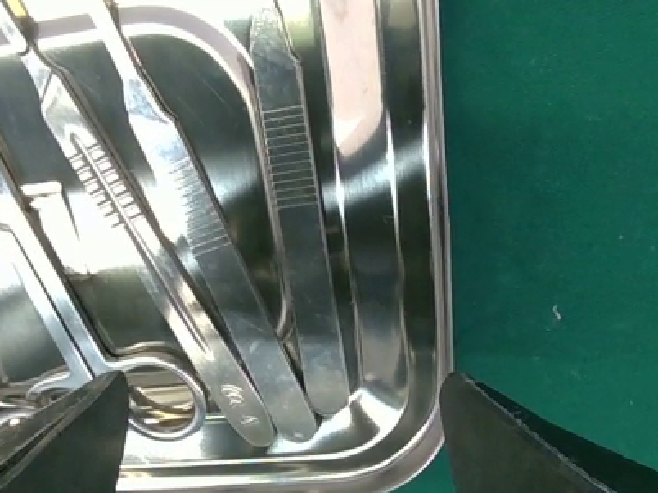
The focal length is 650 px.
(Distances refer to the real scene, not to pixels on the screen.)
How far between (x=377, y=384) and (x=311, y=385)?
1.7 centimetres

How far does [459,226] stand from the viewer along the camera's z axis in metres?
0.154

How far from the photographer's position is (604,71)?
0.140m

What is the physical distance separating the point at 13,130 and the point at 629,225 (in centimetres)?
14.3

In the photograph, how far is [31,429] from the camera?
10.0 cm

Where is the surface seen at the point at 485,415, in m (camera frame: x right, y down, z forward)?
(0.029, 0.031, 0.119)

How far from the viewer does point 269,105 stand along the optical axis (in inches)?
5.62

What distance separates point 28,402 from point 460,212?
0.427 ft

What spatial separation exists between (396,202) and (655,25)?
61 millimetres

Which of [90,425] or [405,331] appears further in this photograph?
[405,331]

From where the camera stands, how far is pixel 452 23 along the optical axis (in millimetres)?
138

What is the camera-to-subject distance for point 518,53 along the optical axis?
0.456 ft

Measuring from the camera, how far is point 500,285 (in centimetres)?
15.9

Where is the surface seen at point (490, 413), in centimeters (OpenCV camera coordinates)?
(2.9, 3.0, 11.6)

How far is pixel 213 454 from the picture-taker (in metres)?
0.180

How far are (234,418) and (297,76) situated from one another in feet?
0.303

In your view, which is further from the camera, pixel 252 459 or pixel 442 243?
pixel 252 459

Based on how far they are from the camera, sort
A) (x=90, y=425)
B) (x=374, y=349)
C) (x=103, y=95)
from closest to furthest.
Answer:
(x=90, y=425), (x=103, y=95), (x=374, y=349)

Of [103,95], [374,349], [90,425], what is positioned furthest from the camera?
[374,349]

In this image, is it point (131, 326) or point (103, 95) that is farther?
point (131, 326)

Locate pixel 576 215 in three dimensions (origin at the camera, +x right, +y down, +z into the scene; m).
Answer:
(0.056, -0.007, 0.151)

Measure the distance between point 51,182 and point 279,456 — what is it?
0.313 ft

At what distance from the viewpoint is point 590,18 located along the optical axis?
13.6 cm
